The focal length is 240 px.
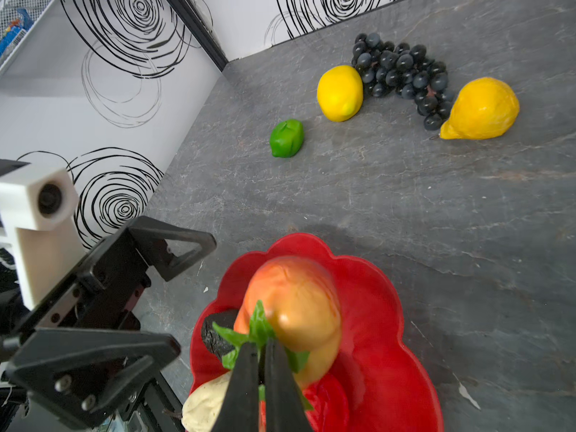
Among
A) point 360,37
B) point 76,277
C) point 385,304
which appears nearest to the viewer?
point 76,277

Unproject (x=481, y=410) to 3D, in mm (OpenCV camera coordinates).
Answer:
(145, 139, 204)

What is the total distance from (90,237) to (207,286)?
17.55 inches

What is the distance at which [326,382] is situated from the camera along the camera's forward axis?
21.5cm

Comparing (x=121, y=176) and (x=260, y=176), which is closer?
(x=260, y=176)

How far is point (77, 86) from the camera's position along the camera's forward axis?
518 mm

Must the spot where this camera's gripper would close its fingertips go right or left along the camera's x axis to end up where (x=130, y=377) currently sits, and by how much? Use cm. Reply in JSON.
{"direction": "left", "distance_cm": 8.0}

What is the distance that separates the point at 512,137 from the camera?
276 mm

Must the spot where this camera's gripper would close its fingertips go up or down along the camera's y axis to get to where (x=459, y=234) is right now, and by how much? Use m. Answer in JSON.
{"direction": "up", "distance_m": 0.032}

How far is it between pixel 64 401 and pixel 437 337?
27.9 cm

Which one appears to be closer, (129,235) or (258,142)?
(129,235)

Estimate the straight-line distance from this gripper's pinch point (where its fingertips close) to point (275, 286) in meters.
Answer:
0.028

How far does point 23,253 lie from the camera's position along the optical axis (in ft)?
0.411

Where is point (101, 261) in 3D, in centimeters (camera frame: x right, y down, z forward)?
(-14.2, 3.3, 16.8)

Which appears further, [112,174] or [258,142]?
[112,174]

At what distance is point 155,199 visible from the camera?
61.1 centimetres

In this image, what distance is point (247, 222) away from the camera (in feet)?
1.339

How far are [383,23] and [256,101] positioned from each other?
0.908 feet

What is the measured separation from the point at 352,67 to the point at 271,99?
0.214 meters

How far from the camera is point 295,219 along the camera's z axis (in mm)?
363

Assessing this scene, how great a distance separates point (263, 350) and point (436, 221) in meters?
0.248

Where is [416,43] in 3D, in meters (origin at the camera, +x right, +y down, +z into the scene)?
(0.193, -0.248, 0.394)

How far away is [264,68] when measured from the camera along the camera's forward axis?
1.996 feet

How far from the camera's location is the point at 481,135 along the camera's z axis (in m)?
0.266

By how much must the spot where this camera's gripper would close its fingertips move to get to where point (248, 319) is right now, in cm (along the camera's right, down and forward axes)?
(-0.6, -0.5, 1.6)

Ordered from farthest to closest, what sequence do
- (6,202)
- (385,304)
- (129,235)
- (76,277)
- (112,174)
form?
(112,174) → (385,304) → (129,235) → (76,277) → (6,202)

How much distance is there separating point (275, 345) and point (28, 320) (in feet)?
0.528
